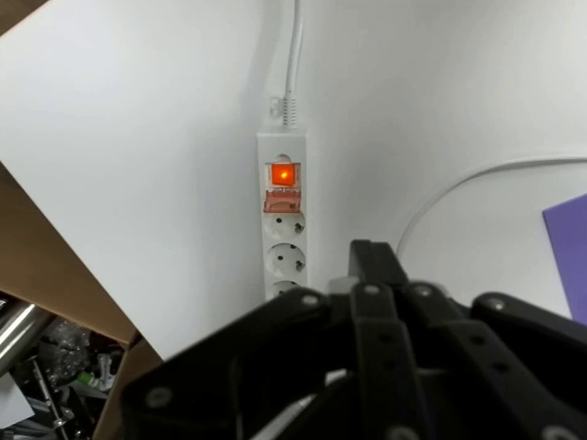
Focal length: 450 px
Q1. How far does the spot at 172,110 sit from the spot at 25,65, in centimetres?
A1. 14.2cm

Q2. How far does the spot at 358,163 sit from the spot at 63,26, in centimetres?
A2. 29.7cm

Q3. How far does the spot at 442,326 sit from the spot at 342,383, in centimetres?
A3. 2.8cm

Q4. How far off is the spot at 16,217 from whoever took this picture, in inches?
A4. 38.1in

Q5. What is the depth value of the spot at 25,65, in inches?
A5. 16.6in

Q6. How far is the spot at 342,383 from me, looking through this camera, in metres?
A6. 0.093m

